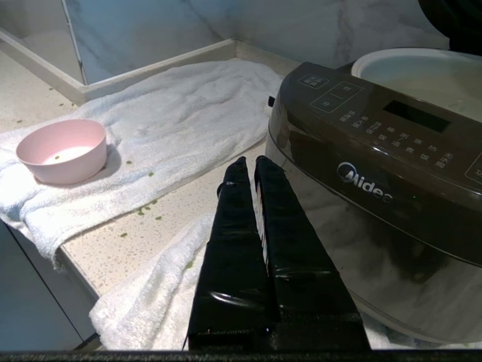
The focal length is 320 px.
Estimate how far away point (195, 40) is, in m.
0.730
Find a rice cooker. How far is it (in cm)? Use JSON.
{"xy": [408, 139], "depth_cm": 20.0}
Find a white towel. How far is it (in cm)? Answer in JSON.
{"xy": [186, 118], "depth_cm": 58.7}
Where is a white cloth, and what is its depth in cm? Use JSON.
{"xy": [139, 314], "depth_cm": 30.2}
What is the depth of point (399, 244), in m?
0.204
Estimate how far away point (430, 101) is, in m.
0.436
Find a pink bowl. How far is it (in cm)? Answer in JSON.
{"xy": [61, 151], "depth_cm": 49.5}
